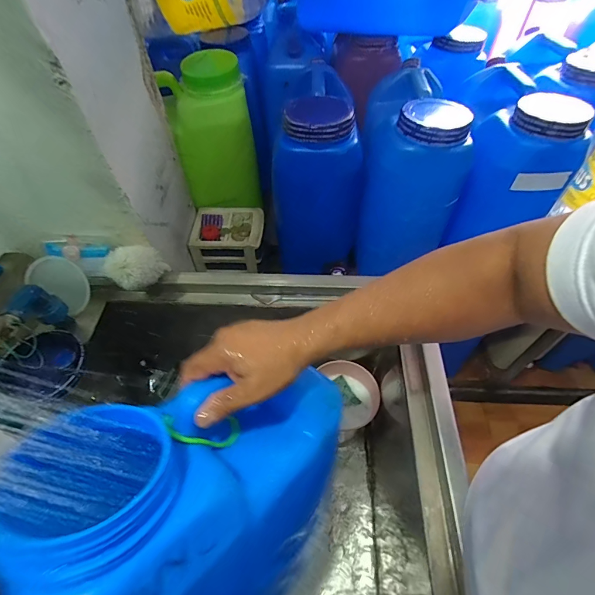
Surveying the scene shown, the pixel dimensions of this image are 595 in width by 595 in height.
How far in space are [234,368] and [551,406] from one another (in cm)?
136.3

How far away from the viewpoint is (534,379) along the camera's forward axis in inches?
51.67

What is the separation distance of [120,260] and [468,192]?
2.089ft

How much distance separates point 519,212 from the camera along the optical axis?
0.71m

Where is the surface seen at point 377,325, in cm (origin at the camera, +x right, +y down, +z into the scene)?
(7.4, 2.6, 32.8)

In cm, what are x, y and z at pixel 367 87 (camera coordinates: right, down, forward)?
(16.6, -49.9, 83.9)

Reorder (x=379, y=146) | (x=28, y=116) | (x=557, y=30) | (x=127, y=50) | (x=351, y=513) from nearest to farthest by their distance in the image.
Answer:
(x=28, y=116) → (x=127, y=50) → (x=379, y=146) → (x=351, y=513) → (x=557, y=30)

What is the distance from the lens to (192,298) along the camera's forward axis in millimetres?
629

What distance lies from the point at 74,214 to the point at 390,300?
51.5 centimetres

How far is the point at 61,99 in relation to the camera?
421mm

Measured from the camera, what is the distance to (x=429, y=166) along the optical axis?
62.5cm

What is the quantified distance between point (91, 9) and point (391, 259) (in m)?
0.66

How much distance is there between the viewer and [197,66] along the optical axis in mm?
720

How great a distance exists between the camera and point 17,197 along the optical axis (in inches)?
20.98

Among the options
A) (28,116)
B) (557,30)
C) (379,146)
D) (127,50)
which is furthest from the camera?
(557,30)

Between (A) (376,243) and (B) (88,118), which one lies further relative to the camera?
(A) (376,243)

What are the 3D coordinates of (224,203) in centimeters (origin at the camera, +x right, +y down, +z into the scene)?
(-18.4, -23.8, 89.3)

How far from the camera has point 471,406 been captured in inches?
50.32

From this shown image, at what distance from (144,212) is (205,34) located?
531 millimetres

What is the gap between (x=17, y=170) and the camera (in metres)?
0.50

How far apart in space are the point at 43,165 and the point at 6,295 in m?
0.23

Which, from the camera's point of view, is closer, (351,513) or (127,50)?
(127,50)

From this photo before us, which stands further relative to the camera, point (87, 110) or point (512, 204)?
point (512, 204)
